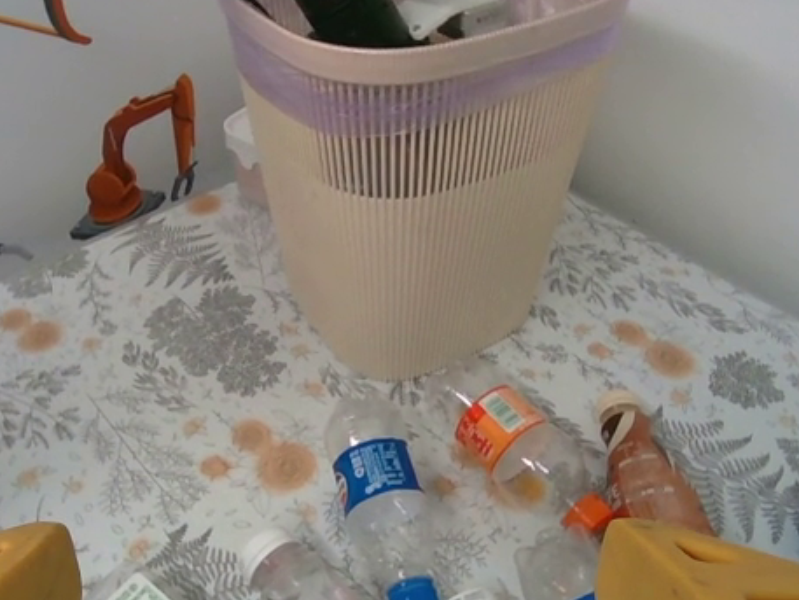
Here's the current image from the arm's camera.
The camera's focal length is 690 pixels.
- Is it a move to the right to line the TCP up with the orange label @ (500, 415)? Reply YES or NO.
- YES
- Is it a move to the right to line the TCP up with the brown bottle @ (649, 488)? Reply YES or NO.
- YES
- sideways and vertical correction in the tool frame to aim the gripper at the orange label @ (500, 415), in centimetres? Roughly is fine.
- right 12cm and down 21cm
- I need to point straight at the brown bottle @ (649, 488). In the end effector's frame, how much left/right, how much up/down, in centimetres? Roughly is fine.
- right 20cm and down 23cm
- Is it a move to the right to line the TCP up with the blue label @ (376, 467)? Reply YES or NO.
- YES
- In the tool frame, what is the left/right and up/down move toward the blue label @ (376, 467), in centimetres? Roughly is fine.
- right 3cm and down 23cm
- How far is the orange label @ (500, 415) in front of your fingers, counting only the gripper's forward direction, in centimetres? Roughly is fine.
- around 33cm
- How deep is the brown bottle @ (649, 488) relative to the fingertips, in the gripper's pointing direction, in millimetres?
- around 276mm
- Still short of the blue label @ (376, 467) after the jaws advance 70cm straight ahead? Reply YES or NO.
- NO
